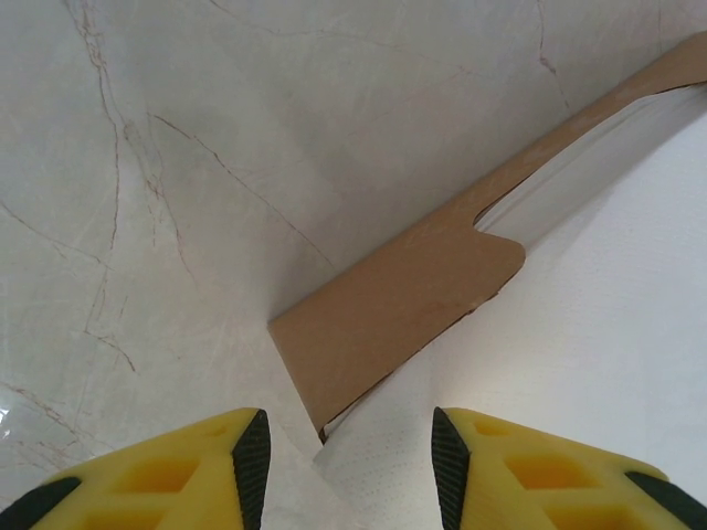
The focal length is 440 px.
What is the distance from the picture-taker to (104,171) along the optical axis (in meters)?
0.113

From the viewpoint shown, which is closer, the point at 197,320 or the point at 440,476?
the point at 440,476

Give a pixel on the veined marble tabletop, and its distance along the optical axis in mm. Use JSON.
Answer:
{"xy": [167, 166], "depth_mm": 117}

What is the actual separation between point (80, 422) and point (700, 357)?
0.605 ft

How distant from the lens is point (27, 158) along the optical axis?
0.106 m

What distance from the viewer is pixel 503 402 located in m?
0.102

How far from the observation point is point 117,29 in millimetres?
106

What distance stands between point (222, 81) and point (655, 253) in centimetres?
12.3

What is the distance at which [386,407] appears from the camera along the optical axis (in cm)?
9.1

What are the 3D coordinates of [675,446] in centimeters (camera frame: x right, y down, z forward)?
(10.3, 5.6, 13.4)

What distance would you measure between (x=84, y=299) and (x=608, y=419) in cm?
14.8

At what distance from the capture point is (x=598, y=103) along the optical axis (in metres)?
0.159

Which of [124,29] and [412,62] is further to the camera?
[412,62]

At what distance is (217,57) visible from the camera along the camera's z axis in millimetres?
115

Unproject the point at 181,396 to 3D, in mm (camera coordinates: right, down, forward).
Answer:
(-52, 41, 135)

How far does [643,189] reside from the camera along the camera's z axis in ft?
0.347

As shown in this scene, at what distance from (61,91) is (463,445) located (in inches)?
4.73
